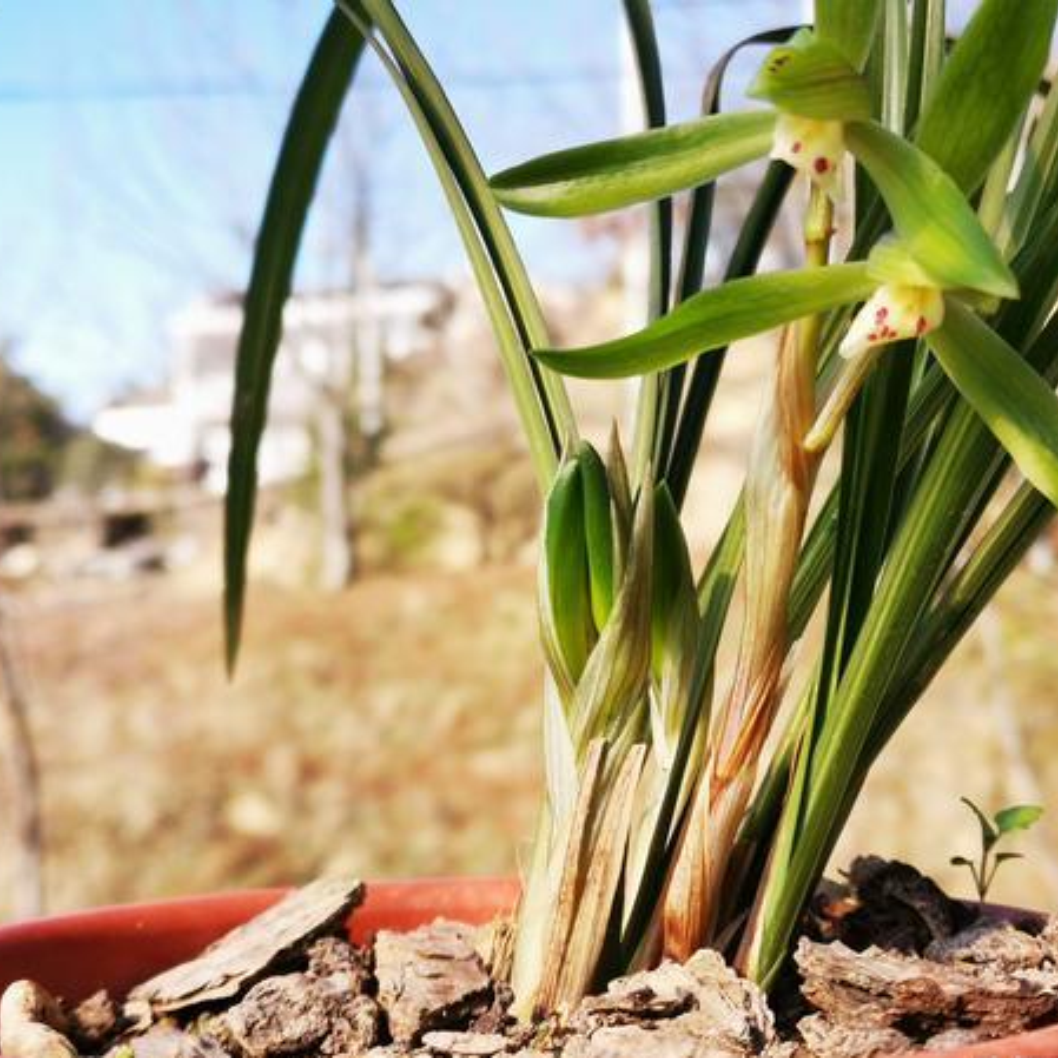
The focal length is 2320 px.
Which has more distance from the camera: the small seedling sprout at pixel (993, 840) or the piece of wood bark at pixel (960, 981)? The small seedling sprout sits farther back.
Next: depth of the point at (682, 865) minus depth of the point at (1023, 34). Estimated 5.4 cm.
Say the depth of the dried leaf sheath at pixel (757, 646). 34.2 cm.
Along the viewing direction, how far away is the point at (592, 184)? 30.2 cm or so.
